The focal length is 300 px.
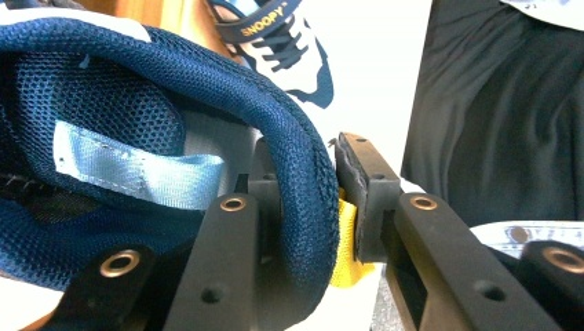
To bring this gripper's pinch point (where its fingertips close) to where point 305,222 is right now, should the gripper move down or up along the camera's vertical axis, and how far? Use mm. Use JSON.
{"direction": "down", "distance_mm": 20}

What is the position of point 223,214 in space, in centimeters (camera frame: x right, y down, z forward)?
(-1.7, 1.2, 7.4)

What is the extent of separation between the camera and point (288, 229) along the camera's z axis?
0.08 meters

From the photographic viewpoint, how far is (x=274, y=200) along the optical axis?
8.7 cm

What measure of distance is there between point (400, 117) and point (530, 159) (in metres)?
0.13

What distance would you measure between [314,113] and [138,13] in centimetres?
23.8

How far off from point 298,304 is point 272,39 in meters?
0.24

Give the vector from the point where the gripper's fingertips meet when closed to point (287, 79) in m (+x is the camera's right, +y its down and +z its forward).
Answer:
(-0.010, -0.080, 0.187)

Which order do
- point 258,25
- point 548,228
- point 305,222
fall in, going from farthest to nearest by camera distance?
point 548,228
point 258,25
point 305,222

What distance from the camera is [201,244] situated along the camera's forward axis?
0.207ft

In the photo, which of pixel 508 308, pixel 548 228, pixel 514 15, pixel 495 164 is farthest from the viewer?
pixel 514 15

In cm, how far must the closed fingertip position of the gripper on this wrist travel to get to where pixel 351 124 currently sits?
24.9

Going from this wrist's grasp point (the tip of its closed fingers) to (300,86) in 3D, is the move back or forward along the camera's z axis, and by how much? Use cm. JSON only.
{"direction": "forward", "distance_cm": 18.9}

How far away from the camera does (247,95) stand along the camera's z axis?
9.1 cm

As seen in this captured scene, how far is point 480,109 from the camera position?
34.6cm

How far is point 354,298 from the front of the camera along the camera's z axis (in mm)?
351

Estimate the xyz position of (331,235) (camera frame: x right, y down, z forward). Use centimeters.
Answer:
(1.1, 1.9, 8.2)

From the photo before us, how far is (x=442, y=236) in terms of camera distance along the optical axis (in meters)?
0.07

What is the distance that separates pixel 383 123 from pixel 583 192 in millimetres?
190

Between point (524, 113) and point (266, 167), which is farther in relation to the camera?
point (524, 113)

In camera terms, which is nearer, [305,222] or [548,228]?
[305,222]

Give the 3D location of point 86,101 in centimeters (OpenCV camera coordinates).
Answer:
(-6.6, -2.1, 9.6)

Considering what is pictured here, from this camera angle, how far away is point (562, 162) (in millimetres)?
280

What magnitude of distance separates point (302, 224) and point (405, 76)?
0.31 metres

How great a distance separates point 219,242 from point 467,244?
0.172 feet

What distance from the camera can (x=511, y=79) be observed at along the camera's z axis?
1.082 feet
